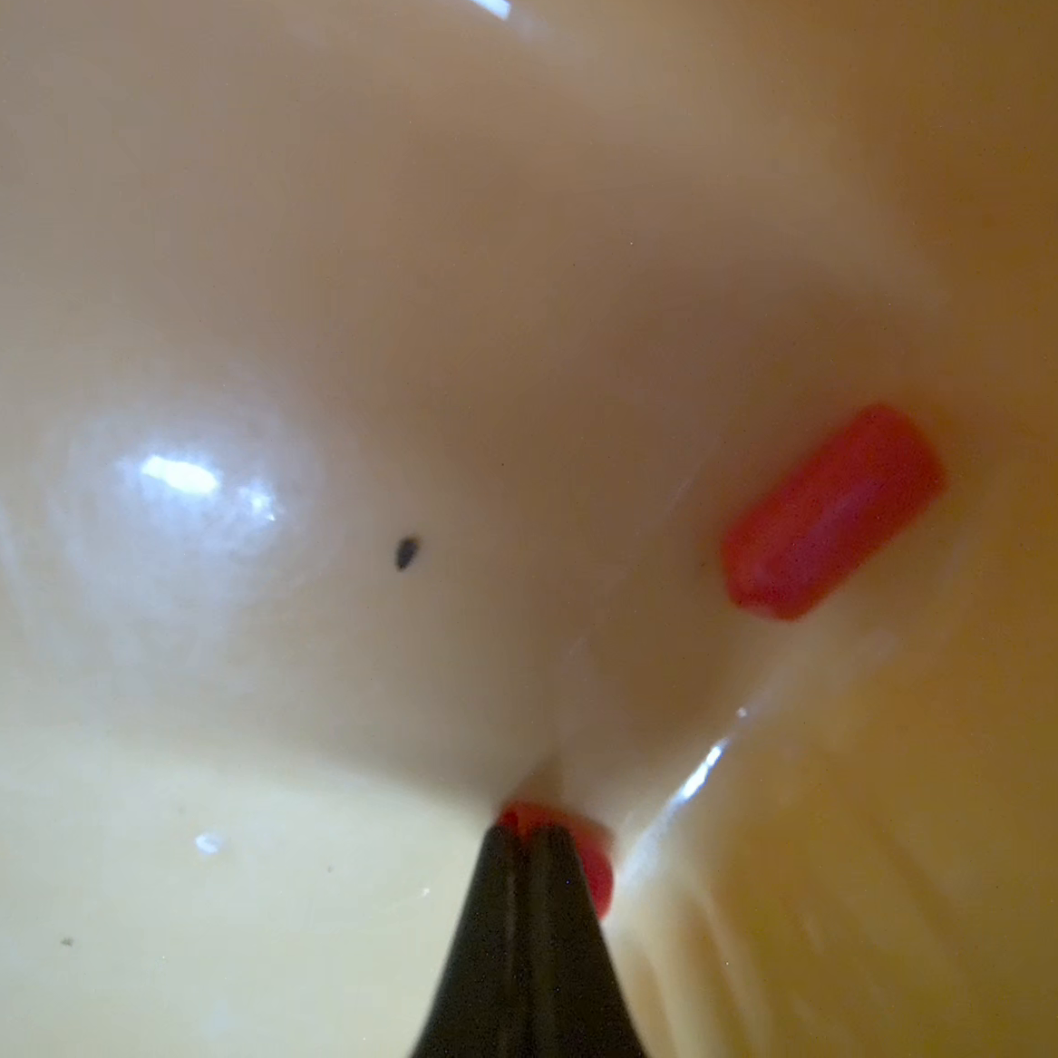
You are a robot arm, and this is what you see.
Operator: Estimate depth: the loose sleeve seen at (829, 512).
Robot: ~0.08 m
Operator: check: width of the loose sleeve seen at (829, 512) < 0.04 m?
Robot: yes
